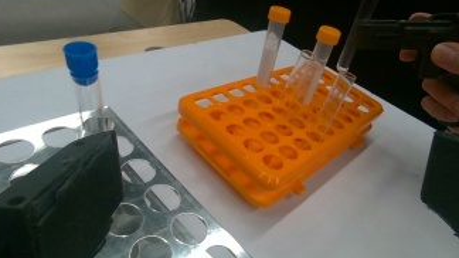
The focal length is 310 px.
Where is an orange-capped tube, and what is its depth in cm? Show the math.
Location: (279, 13)
Opposite edges: (261, 85), (281, 8)
Span in pixels = sqrt((281 - 261)^2 + (85 - 8)^2) = 80 px
True span ≈ 8.2 cm
Distance = focal length * true span / span in pixels = 310 * 8.2 / 80 = 31.8 cm
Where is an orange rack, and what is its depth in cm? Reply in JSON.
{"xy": [261, 139], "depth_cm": 27.1}
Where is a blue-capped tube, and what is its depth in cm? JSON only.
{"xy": [80, 50], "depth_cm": 16.2}
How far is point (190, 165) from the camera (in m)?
0.294
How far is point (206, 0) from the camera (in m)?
1.404
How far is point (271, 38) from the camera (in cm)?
31.7
